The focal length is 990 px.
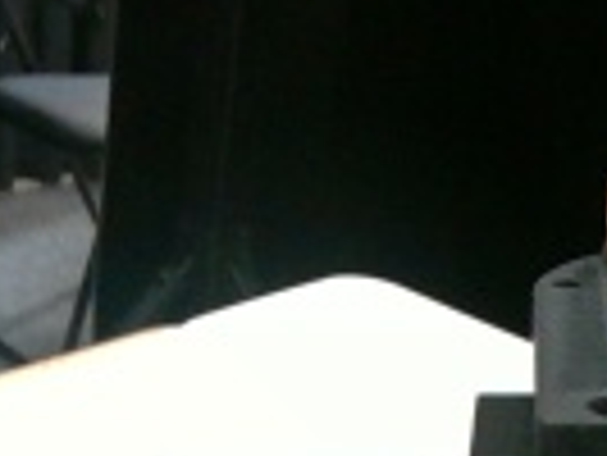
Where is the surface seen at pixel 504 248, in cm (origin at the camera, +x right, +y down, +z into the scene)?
(26.8, 2.6, 130.2)

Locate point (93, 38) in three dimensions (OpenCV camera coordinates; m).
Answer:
(-0.476, -0.448, 2.611)

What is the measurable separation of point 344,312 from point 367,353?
23mm

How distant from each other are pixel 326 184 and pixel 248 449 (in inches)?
42.68

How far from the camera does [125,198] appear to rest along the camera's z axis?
153.0 centimetres

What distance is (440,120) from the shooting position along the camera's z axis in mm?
1342

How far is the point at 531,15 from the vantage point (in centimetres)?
123.0

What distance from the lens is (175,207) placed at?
1.554m

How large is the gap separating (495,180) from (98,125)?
0.675 meters

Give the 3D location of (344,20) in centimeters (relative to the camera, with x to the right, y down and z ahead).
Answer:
(6.5, -28.3, 141.5)

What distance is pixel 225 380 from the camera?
0.435 metres

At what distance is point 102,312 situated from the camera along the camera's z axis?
1.601 meters

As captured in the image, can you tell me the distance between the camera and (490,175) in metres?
1.301

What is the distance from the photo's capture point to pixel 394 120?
1.386 m

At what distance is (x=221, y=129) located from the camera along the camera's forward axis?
4.848 feet
